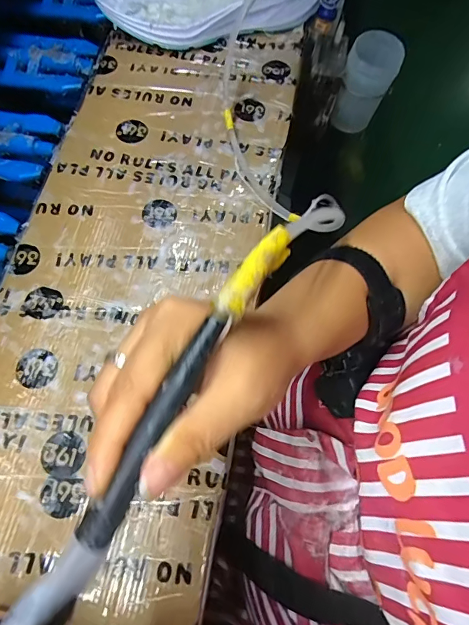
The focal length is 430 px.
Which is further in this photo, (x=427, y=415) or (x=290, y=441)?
(x=290, y=441)

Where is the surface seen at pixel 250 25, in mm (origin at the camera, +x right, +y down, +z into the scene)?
(19, -351, 515)

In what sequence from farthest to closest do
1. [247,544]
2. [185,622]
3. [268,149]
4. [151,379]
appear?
[268,149] → [247,544] → [185,622] → [151,379]

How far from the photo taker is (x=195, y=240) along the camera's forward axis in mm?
408

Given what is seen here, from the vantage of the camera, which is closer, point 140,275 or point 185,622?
point 185,622

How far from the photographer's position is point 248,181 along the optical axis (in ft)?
1.43

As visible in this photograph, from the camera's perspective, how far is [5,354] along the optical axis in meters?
0.36

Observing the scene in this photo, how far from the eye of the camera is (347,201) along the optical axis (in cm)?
101.9

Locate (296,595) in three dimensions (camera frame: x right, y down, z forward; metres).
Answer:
(0.047, 0.218, 0.336)

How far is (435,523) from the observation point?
0.19 m

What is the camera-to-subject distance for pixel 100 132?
0.45 metres

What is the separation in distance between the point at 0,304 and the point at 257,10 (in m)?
0.45

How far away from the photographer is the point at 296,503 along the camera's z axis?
0.34 m

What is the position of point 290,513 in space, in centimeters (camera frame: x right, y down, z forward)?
(4.3, 15.6, 33.8)

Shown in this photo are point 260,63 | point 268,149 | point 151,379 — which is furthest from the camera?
point 260,63

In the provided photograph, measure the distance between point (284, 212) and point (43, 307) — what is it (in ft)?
0.79

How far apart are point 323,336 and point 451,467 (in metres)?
0.08

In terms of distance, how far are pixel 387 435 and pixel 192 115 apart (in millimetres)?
396

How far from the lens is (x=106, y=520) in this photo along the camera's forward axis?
0.532 feet

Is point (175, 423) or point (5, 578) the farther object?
point (5, 578)

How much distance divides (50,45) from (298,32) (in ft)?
1.07

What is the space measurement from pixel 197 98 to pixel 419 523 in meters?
0.46

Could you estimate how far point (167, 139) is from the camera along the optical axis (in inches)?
17.94
